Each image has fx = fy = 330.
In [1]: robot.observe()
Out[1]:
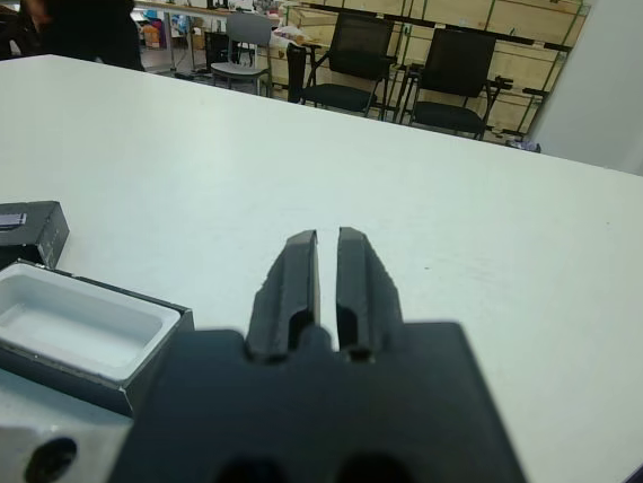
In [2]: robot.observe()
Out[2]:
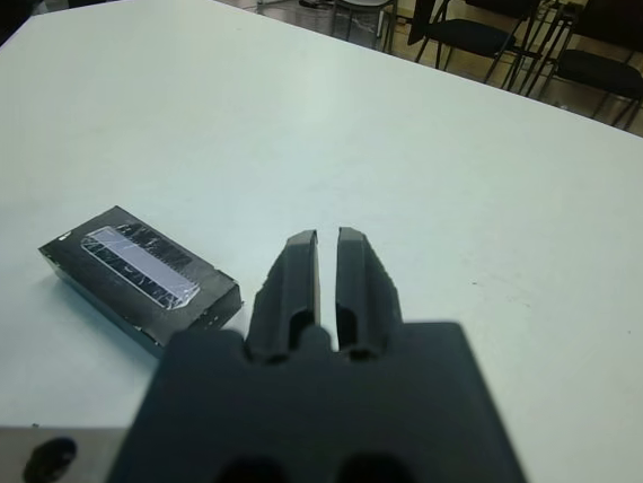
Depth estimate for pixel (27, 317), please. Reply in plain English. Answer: Depth: 0.200 meters.
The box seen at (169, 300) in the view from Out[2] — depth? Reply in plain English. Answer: Approximately 0.186 meters.
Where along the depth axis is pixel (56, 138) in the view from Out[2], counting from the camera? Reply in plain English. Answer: Its depth is about 0.338 meters.
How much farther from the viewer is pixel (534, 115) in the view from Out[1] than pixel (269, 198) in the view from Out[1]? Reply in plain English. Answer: Pixel (534, 115) in the view from Out[1] sits 1.964 meters further back.
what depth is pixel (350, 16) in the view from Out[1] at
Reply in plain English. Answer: It's roughly 2.333 meters from the lens.
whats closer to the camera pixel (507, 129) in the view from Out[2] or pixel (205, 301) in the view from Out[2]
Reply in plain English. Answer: It looks like pixel (205, 301) in the view from Out[2] is nearer.
